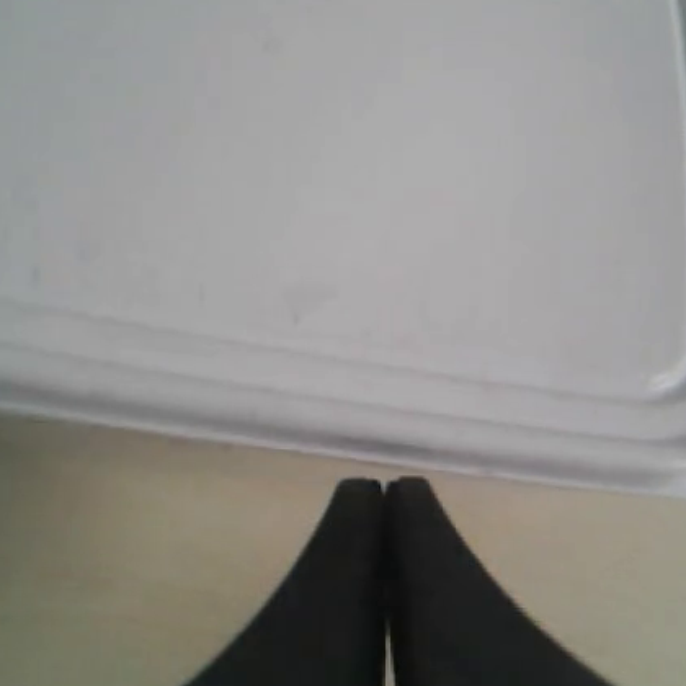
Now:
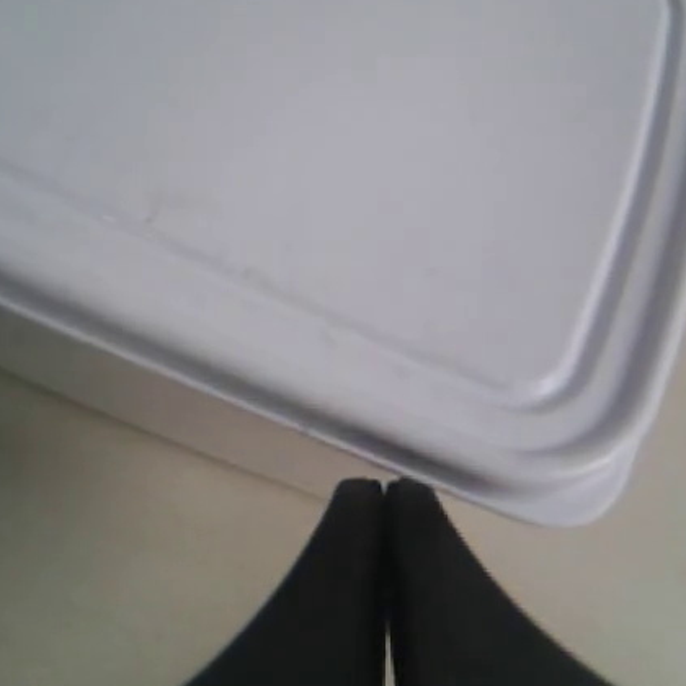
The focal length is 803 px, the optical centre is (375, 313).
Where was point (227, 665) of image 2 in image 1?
on the gripper
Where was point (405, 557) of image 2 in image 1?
on the gripper
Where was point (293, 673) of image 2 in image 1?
on the gripper
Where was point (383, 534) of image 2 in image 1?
on the gripper
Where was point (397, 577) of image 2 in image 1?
on the gripper
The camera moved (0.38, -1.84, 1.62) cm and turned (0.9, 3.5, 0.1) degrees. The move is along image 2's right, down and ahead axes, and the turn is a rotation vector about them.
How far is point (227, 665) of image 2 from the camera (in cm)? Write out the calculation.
In image 1: it moves with the camera, so can't triangulate
Estimated depth ≈ 7.2 cm
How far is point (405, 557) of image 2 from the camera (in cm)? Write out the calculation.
In image 1: it moves with the camera, so can't triangulate
Estimated depth ≈ 9.2 cm
